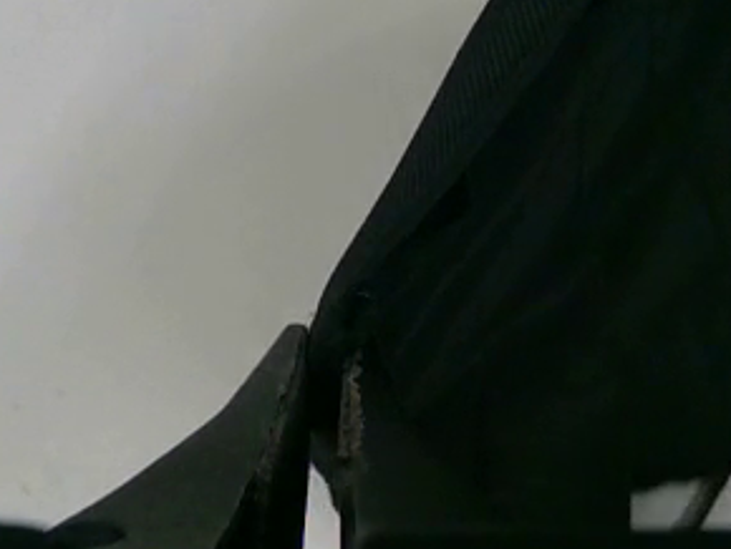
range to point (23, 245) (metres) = 0.544
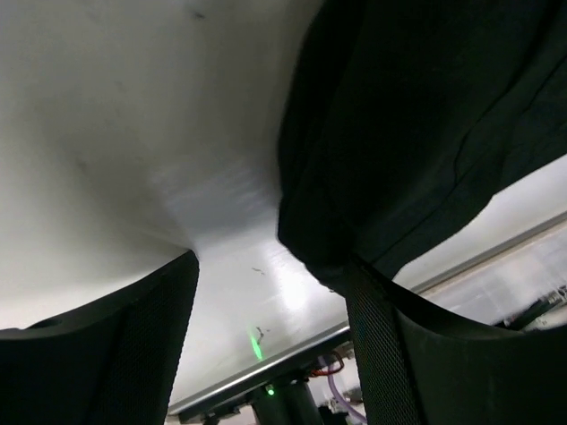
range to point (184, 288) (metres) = 0.128
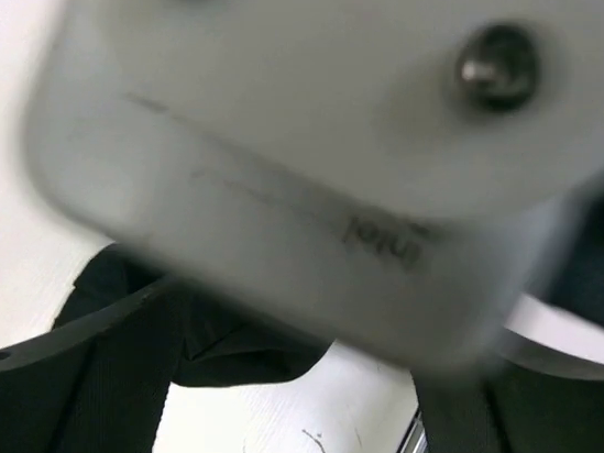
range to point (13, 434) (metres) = 0.064
